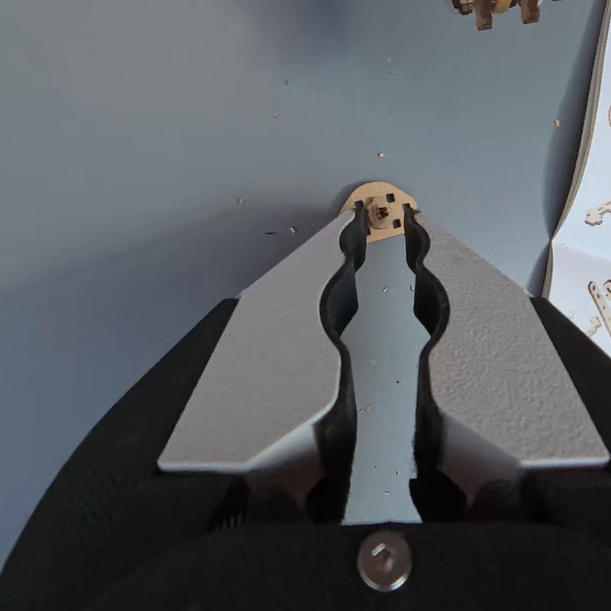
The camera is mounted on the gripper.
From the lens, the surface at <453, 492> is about 175 millimetres away.
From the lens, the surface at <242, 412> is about 77 millimetres away.
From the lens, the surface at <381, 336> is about 172 millimetres away.
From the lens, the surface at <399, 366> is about 173 millimetres away.
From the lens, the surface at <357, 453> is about 175 millimetres away.
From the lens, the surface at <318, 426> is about 73 millimetres away.
